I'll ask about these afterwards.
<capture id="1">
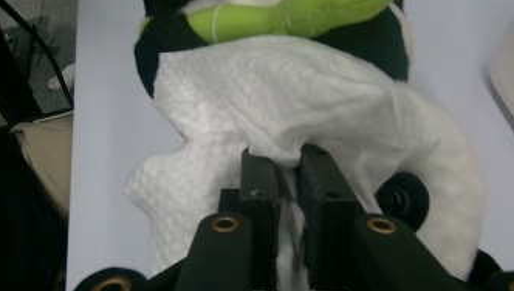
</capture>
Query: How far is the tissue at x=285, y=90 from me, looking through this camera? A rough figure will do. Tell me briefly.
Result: 10 cm from the camera.
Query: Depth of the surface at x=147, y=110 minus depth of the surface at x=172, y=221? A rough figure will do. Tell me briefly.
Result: Around 16 cm, I think.
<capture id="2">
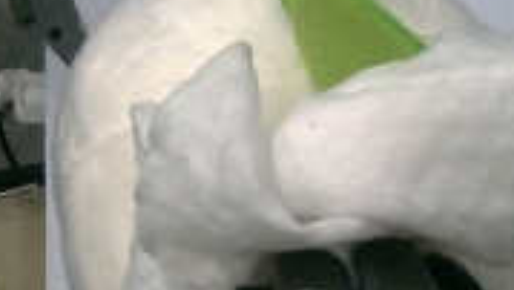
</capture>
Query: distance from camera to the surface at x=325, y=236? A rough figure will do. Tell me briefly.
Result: Approximately 9 cm.
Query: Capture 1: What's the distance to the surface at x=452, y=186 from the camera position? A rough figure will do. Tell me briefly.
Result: Its depth is about 11 cm.
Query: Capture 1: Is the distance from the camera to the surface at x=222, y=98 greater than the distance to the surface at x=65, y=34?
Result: No.
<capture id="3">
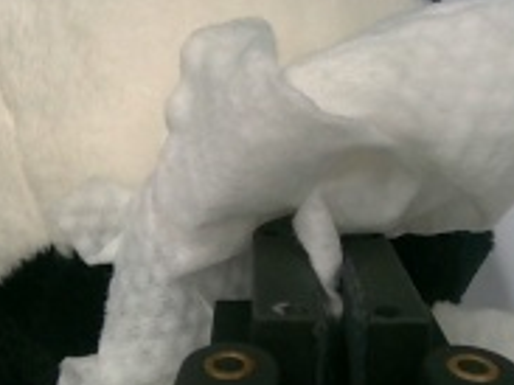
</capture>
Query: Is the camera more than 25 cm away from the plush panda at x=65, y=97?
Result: No.
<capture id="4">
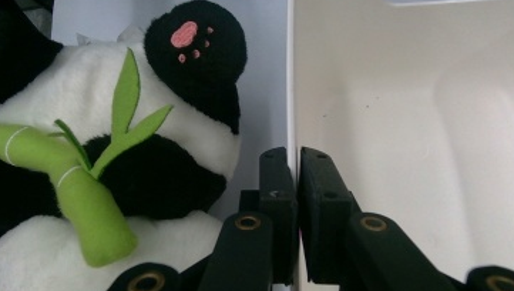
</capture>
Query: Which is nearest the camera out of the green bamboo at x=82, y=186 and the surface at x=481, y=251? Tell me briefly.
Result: The green bamboo at x=82, y=186, I think.
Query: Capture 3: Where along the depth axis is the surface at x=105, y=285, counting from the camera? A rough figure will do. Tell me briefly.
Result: Maybe 11 cm.
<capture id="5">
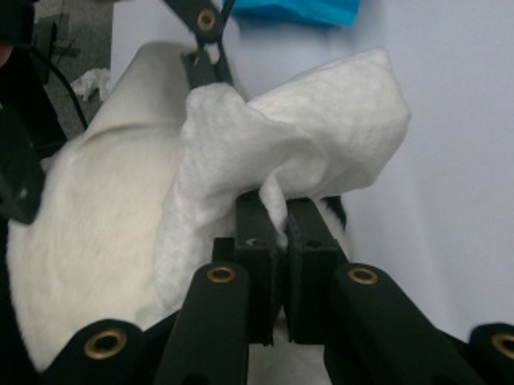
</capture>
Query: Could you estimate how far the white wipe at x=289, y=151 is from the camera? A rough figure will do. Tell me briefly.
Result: 9 cm, roughly.
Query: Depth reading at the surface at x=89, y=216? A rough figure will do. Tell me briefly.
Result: 11 cm, roughly.
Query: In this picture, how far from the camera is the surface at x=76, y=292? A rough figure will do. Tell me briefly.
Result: That's 11 cm.
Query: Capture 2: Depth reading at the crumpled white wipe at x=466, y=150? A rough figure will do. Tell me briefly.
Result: It's roughly 9 cm from the lens.
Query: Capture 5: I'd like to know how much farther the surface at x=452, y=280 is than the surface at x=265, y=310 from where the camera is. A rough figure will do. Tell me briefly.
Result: It's 14 cm farther away.
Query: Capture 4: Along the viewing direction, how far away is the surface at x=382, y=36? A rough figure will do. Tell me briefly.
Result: 20 cm from the camera.
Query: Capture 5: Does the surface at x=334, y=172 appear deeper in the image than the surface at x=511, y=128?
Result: No.
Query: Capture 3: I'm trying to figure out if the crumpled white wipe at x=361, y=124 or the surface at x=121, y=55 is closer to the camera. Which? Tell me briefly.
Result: the crumpled white wipe at x=361, y=124
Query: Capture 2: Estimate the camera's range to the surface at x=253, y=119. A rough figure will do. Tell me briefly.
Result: Around 9 cm.
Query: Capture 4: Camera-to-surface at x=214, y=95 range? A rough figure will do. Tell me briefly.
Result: About 15 cm.
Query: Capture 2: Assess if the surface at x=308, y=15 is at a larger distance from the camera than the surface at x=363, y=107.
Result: Yes.
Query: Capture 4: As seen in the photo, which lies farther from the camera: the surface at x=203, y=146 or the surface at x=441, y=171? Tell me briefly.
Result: The surface at x=441, y=171, by depth.
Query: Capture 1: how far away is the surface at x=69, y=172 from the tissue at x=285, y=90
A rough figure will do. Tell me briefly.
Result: The distance is about 33 cm.
